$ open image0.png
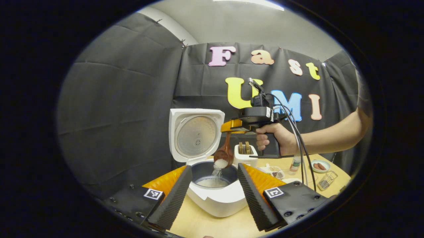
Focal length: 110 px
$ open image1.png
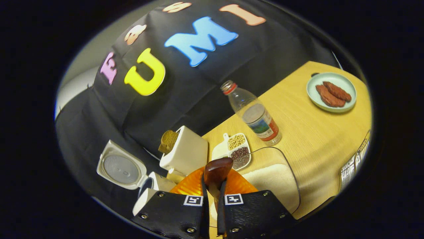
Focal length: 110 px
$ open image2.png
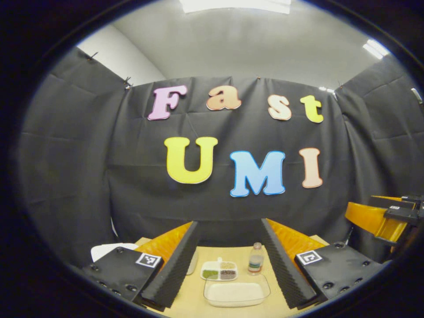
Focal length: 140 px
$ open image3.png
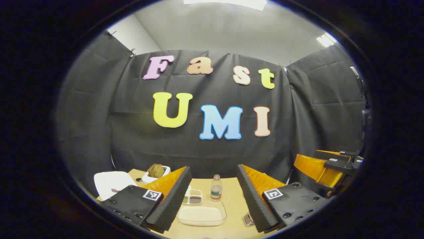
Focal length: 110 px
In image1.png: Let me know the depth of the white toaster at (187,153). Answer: 34.7 cm.
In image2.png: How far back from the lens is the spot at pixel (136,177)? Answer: 91.4 cm.
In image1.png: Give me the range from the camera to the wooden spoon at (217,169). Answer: 8.8 cm.
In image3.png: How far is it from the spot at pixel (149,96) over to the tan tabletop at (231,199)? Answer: 114.2 cm.
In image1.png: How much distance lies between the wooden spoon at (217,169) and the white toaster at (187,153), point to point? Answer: 28.5 cm.
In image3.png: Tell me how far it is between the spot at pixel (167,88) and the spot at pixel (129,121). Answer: 50.7 cm.
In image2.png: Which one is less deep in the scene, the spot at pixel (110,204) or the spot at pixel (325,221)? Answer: The spot at pixel (325,221).
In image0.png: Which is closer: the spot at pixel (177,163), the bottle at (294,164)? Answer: The bottle at (294,164).
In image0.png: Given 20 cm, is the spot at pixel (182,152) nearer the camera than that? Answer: No.
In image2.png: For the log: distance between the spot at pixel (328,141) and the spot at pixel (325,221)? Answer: 70.0 cm.
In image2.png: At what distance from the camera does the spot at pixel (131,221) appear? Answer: 85.3 cm.
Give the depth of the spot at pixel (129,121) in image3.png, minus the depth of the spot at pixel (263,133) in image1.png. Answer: 53.2 cm.
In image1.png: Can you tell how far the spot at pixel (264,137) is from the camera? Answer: 24.8 cm.
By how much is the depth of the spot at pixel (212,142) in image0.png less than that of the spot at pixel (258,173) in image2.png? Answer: 33.2 cm.
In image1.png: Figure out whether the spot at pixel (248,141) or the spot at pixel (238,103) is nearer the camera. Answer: The spot at pixel (238,103).
